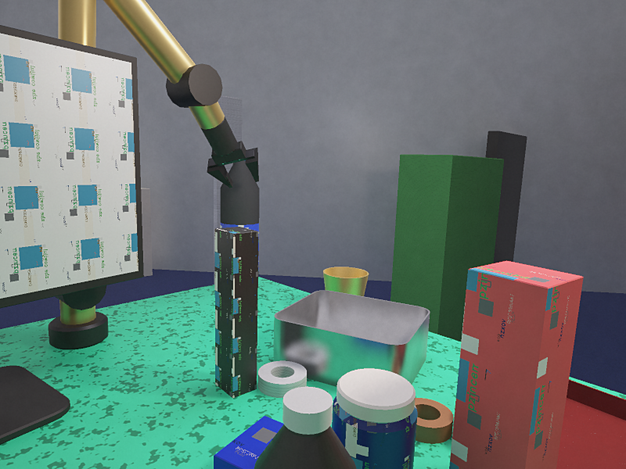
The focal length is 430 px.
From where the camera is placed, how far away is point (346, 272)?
885 mm

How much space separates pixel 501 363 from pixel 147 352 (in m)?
0.519

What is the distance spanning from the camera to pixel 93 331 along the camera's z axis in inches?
26.35

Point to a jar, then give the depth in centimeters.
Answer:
(375, 419), 34.3 centimeters

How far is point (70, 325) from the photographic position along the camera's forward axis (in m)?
0.664

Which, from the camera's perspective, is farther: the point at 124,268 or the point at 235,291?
the point at 124,268

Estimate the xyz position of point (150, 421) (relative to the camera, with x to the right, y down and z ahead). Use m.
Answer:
(-0.184, 0.212, 0.487)

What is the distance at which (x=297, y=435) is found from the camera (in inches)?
9.87

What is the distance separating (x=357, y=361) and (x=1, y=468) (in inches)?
15.21

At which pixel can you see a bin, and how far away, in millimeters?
(347, 350), 562 millimeters

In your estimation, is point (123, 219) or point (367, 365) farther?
point (123, 219)

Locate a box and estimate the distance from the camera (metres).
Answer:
[236, 309], 0.524 metres

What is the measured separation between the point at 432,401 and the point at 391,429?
192 mm

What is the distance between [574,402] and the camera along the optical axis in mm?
551

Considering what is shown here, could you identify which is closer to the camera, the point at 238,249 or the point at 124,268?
the point at 238,249

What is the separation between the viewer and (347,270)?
88.4 centimetres

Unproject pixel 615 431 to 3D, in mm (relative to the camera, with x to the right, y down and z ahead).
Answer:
(346, 226, 492)

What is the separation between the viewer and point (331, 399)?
0.260 metres

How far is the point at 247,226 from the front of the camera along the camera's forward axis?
3.123ft

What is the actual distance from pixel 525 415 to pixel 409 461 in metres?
0.101
